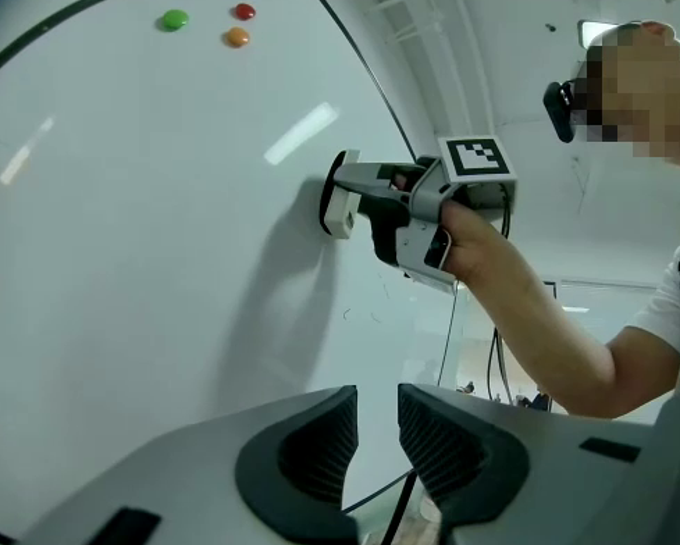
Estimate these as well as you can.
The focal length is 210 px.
Prompt: Which is nearest the camera out of the spot at (306, 295) and the spot at (511, 121)?
[a] the spot at (306, 295)
[b] the spot at (511, 121)
Response: a

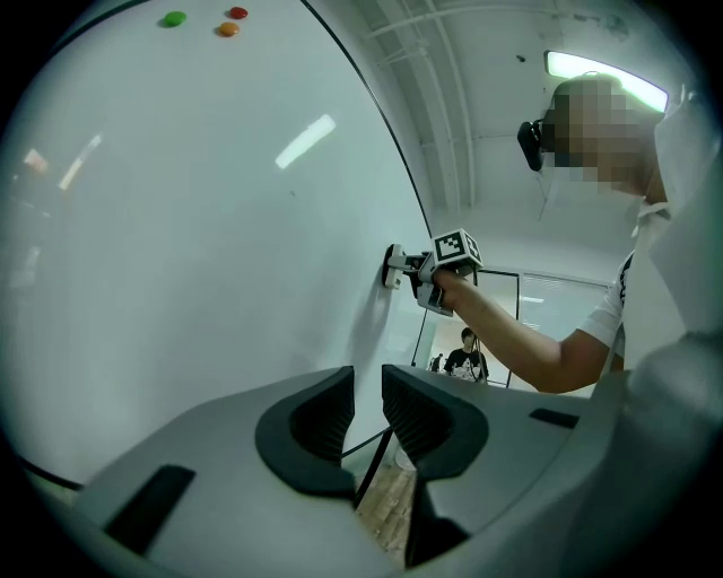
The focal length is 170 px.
Prompt: Which is nearest the camera out of the spot at (478, 306) and the spot at (478, 229)?
[a] the spot at (478, 306)
[b] the spot at (478, 229)
Response: a

